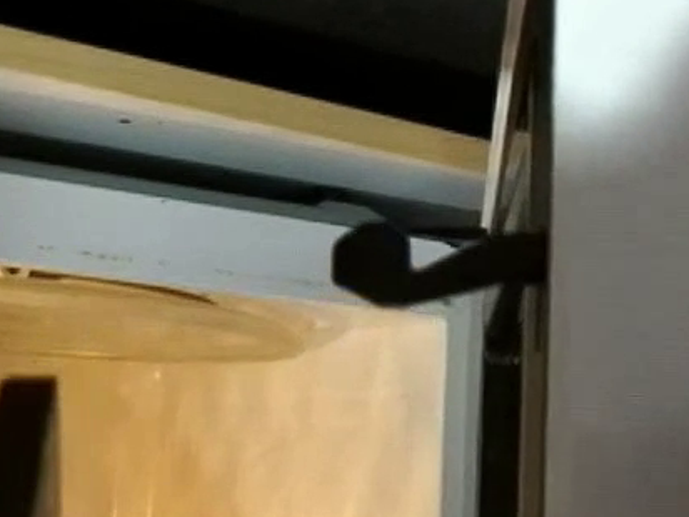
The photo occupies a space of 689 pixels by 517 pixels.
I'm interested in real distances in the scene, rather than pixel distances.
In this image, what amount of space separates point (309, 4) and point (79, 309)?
0.170 metres

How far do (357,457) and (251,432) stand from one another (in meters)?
0.104

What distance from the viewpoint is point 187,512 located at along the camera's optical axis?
2.510 feet

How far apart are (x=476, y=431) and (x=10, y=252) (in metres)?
0.226

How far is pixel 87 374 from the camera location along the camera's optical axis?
2.590 feet

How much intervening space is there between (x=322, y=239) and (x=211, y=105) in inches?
3.70

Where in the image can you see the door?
(671, 235)

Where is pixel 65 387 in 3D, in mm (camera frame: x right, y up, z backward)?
(-182, -84, -780)

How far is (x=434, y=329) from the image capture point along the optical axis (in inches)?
22.83

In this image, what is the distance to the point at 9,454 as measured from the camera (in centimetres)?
13.0

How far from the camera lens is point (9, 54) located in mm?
423

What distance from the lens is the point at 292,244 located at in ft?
1.737

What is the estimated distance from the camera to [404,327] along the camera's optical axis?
0.597 metres

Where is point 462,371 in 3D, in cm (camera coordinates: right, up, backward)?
(5.2, -5.1, -56.7)

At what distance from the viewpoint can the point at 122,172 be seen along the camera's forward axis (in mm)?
532
